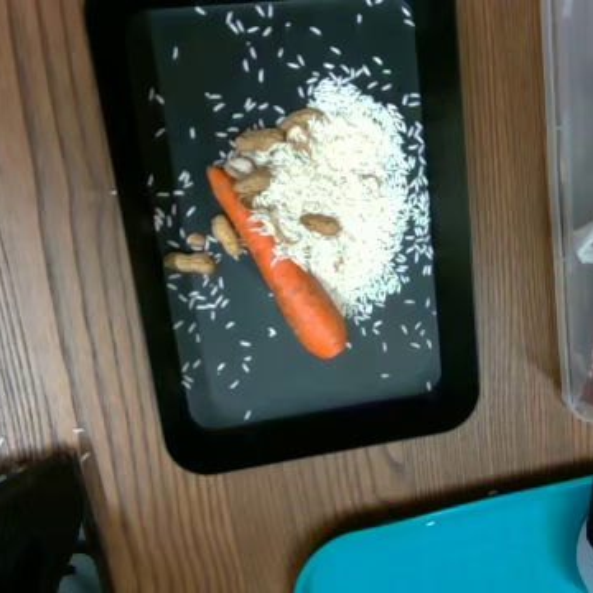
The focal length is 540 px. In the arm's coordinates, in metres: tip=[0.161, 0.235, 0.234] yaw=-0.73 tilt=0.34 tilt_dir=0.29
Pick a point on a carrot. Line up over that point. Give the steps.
Carrot: at (312, 315)
Spot straight below the gripper: (266, 290)
Error right in the image ~ 0.026 m
Error up in the image ~ -0.012 m
Image right, in the arm's axes = (cos(yaw), sin(yaw)) = (cos(-0.73), sin(-0.73)) = (0.745, -0.667)
Image up, in the arm's axes = (-sin(yaw), cos(yaw)) = (0.667, 0.745)
Move = error right * image right + error up * image up = 0.026 * (0.745, -0.667) + (-0.012) * (0.667, 0.745) = (0.011, -0.026) m
New position = tip + move = (0.161, 0.235) + (0.011, -0.026) = (0.172, 0.209) m
Length of the move = sqrt(0.011**2 + (-0.026)**2) = 0.028 m
Lined up to begin with (within 0.02 m)? 0.028 >= 0.02, so no
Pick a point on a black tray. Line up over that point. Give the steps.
Black tray: at (308, 406)
Spot straight below the gripper: (266, 290)
Error right in the image ~ 0.026 m
Error up in the image ~ -0.076 m
Image right, in the arm's axes = (cos(yaw), sin(yaw)) = (cos(-0.73), sin(-0.73)) = (0.745, -0.667)
Image up, in the arm's axes = (-sin(yaw), cos(yaw)) = (0.667, 0.745)
Move = error right * image right + error up * image up = 0.026 * (0.745, -0.667) + (-0.076) * (0.667, 0.745) = (-0.031, -0.074) m
New position = tip + move = (0.161, 0.235) + (-0.031, -0.074) = (0.130, 0.161) m
Length of the move = sqrt((-0.031)**2 + (-0.074)**2) = 0.080 m
Lined up to begin with (within 0.02 m)? 0.080 >= 0.02, so no
